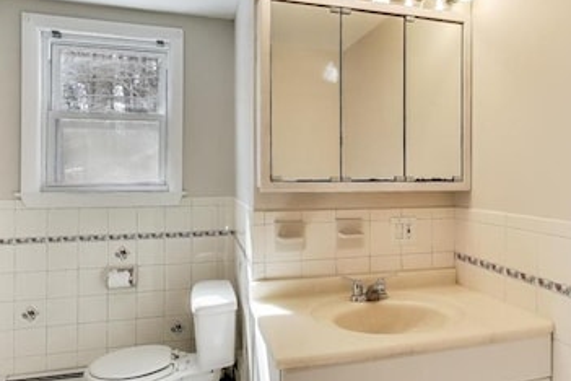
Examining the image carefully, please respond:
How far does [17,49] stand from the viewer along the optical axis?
2.62m

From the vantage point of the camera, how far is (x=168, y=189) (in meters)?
2.77

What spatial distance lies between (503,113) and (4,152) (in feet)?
7.97

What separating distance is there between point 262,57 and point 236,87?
0.99 m

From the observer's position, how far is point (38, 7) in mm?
2638

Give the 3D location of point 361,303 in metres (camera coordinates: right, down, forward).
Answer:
(0.29, 0.42, 1.73)

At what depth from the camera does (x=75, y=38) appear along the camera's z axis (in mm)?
2695

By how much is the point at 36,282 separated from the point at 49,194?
47cm

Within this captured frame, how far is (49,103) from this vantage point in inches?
106

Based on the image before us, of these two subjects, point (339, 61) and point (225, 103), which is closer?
point (339, 61)

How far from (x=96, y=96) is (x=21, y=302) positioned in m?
1.16

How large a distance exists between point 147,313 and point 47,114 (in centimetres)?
119

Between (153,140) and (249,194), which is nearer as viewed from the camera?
(249,194)

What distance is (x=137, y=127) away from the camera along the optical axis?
278 cm

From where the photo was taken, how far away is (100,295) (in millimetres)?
2701

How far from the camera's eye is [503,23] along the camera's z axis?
1679 mm

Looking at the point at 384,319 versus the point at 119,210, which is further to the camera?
the point at 119,210

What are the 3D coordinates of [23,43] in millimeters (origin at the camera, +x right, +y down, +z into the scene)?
(-1309, -742, 2601)

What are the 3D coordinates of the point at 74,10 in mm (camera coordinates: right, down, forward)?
(-1092, -941, 2671)

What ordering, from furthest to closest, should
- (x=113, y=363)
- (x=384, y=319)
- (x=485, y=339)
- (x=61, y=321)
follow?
(x=61, y=321), (x=113, y=363), (x=384, y=319), (x=485, y=339)

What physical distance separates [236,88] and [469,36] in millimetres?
1319

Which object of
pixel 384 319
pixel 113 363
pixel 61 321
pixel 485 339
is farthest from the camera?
pixel 61 321

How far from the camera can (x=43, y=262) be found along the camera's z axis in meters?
2.65
